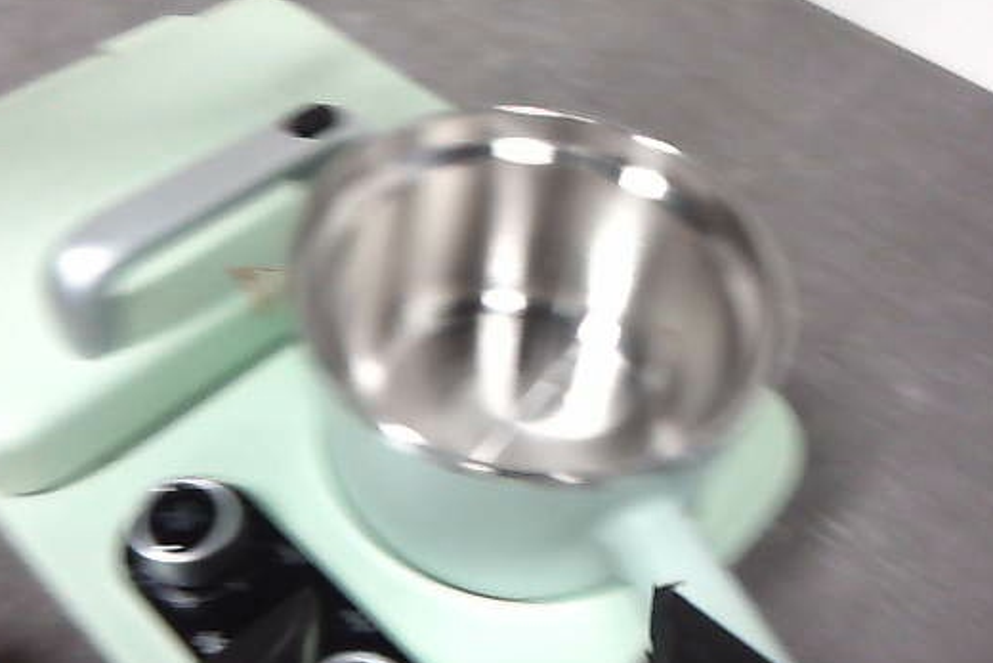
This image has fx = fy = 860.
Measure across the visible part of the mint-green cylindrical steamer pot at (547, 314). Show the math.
Physical size ≈ 17.1 cm
Opposite edges: (541, 109), (541, 598)
Apparent size = 598 - 109 = 489 px
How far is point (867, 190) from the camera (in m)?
0.525
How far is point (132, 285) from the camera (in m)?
0.306
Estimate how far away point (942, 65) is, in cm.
60.6
